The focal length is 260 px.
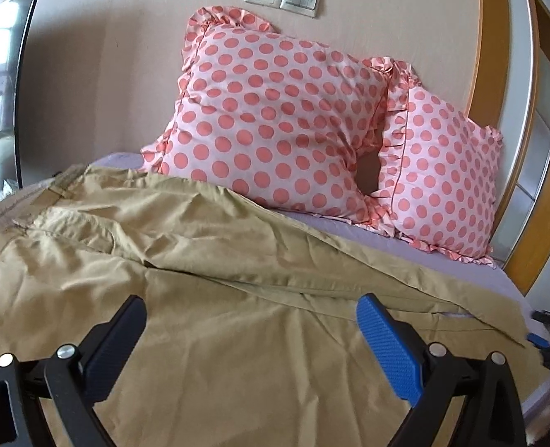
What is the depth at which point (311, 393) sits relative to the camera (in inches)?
6.73

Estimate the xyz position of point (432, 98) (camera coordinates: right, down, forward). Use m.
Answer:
(0.394, -0.304, 0.479)

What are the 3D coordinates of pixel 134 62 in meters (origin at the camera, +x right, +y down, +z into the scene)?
(-0.348, -0.419, 0.480)

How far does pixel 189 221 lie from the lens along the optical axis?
340 mm

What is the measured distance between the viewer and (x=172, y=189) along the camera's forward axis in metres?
0.385

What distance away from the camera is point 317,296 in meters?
0.279

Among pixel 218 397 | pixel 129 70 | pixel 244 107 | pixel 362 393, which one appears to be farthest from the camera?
pixel 129 70

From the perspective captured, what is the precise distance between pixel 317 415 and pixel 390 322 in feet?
0.420

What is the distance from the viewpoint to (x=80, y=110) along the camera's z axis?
0.514 meters

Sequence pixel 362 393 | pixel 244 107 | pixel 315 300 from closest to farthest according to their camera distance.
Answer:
pixel 362 393 < pixel 315 300 < pixel 244 107

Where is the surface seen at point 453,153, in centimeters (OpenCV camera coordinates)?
(41.8, -16.1, 46.6)

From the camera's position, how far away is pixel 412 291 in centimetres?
30.7

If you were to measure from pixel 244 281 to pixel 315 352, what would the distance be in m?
0.101

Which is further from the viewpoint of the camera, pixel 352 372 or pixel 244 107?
pixel 244 107

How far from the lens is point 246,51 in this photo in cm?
43.2

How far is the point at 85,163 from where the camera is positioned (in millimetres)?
593

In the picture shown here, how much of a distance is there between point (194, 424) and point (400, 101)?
68.3cm

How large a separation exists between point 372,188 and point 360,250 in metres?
0.320

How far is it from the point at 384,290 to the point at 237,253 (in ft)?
0.626

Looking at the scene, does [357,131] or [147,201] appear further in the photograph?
[357,131]

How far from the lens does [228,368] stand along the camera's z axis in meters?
0.174

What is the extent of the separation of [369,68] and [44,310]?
0.683 metres

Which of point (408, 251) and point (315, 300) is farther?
point (408, 251)
